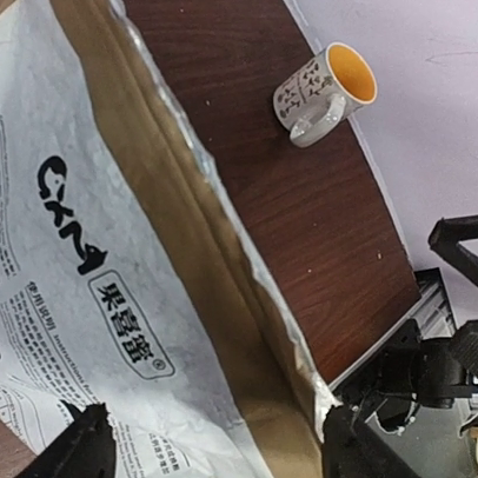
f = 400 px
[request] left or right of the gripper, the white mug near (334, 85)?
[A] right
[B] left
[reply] A
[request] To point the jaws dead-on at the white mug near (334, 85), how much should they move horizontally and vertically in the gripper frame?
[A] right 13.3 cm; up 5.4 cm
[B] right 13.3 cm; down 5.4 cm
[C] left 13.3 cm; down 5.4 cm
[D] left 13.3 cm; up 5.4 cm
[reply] A
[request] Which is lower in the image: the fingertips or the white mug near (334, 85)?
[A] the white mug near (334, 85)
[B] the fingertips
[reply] B
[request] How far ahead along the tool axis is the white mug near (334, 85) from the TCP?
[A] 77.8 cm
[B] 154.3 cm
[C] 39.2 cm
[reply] C
